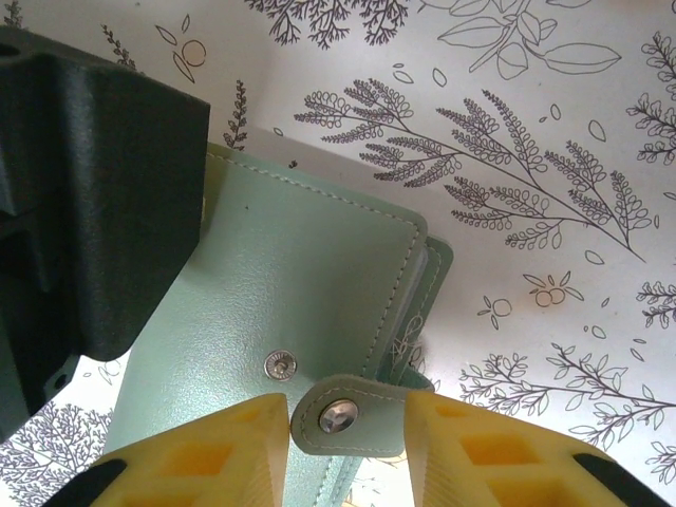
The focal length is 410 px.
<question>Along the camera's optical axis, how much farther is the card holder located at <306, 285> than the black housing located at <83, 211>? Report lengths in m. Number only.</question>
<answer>0.043</answer>
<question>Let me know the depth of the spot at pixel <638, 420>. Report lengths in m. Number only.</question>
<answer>0.130</answer>
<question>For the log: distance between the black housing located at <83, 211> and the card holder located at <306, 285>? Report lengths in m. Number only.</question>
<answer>0.056</answer>
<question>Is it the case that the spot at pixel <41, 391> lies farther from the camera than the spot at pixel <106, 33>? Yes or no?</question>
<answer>no</answer>
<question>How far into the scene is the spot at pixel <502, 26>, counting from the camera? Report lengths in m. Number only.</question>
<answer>0.114</answer>
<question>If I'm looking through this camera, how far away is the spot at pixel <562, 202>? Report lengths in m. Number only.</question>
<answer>0.121</answer>
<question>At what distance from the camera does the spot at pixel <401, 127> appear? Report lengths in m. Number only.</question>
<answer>0.120</answer>
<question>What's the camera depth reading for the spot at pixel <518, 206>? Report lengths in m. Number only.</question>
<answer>0.122</answer>
